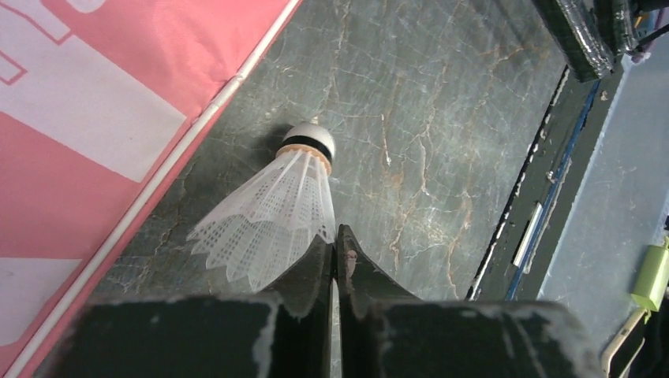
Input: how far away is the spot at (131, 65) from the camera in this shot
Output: Roughly 10.2 cm from the viewpoint.
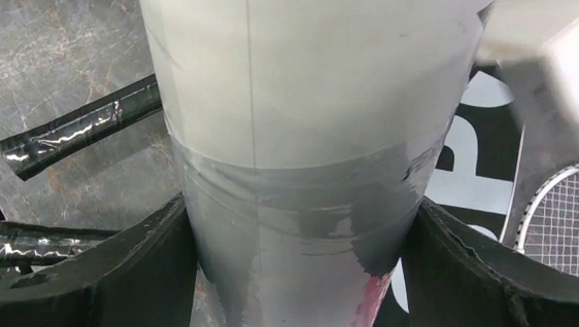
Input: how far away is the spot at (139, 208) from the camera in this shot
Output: Roughly 35.3 cm from the viewpoint.
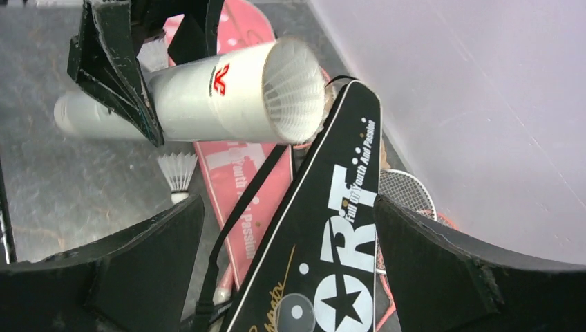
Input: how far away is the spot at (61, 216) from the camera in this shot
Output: Roughly 42.7 cm from the viewpoint.
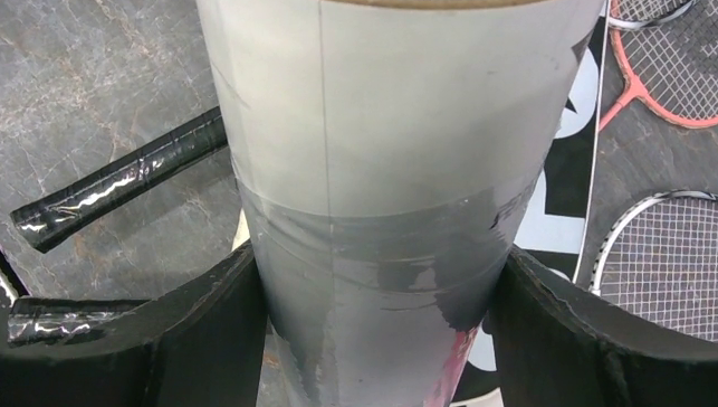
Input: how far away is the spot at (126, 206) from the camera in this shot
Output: Roughly 34.2 cm from the viewpoint.
